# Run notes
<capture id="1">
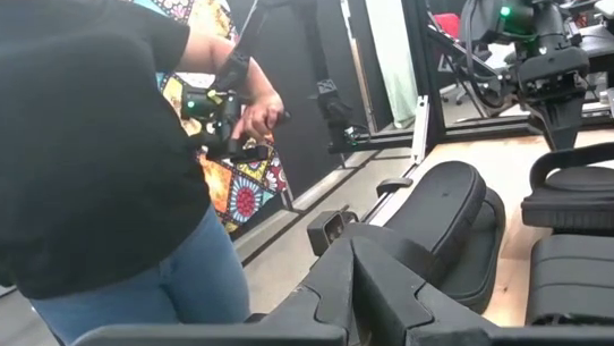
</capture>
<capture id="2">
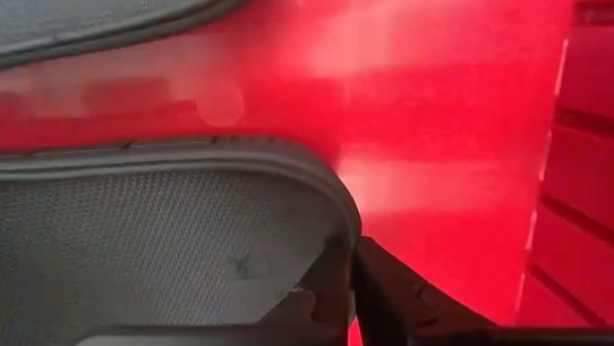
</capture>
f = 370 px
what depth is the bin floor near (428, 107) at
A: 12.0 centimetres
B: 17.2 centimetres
A
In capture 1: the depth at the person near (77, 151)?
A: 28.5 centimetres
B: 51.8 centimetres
B
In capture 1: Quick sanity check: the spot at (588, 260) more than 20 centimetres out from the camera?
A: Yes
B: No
A
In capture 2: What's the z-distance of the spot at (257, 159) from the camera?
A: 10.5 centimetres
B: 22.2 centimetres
A
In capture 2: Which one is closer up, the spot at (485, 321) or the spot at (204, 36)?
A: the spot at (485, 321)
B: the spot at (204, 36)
A
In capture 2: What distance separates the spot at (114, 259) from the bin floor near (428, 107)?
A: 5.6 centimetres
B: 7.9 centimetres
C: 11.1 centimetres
C
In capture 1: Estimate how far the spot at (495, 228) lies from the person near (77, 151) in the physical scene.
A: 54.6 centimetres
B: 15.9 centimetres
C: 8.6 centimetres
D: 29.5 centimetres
A
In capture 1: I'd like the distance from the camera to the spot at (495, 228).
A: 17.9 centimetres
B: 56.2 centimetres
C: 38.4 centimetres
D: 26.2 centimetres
C
